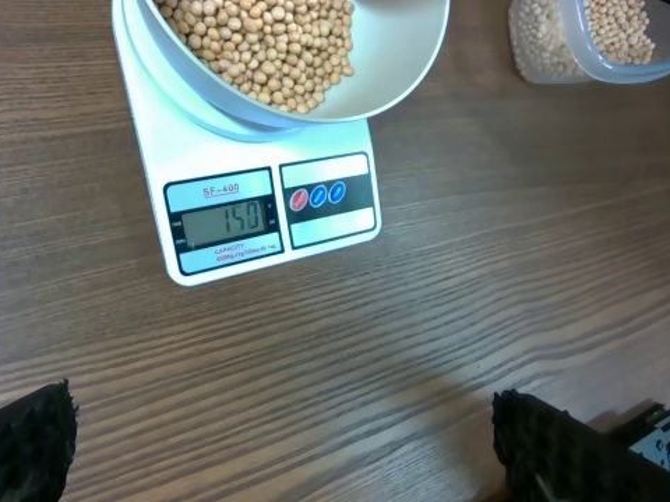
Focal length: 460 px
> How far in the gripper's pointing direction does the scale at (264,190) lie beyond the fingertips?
Roughly 7.9 inches ahead of the tips.
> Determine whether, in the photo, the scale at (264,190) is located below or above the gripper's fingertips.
In the photo, the scale at (264,190) is above the gripper's fingertips.
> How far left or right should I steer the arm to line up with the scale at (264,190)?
I'd say 0.8 inches to the left.
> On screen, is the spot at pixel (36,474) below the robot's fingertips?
Yes.
